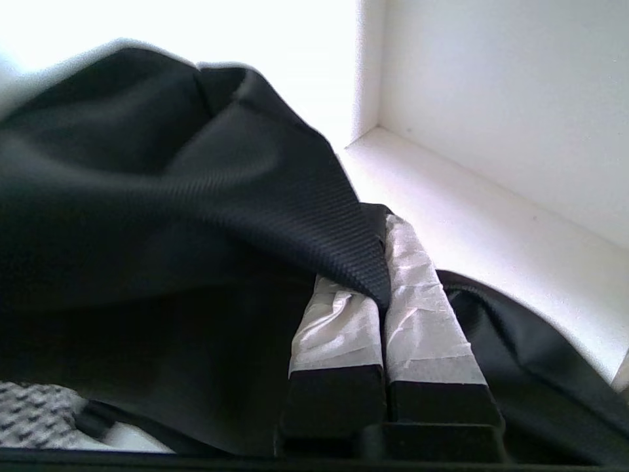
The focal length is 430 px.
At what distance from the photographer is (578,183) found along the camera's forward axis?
0.564 metres

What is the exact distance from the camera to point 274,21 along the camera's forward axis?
0.514 metres

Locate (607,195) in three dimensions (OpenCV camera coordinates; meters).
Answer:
(0.387, -0.054, 0.543)

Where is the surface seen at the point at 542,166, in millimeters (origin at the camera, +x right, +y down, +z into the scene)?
(326, -98, 592)

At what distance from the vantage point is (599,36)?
458mm

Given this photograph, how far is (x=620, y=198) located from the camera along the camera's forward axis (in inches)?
20.97

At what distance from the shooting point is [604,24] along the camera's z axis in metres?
0.447

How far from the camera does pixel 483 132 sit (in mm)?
634

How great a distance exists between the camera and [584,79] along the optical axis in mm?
495

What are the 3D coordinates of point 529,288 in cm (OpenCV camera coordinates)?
(23.7, 5.8, 45.7)

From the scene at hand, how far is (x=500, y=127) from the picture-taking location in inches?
24.23

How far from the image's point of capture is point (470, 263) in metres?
0.490
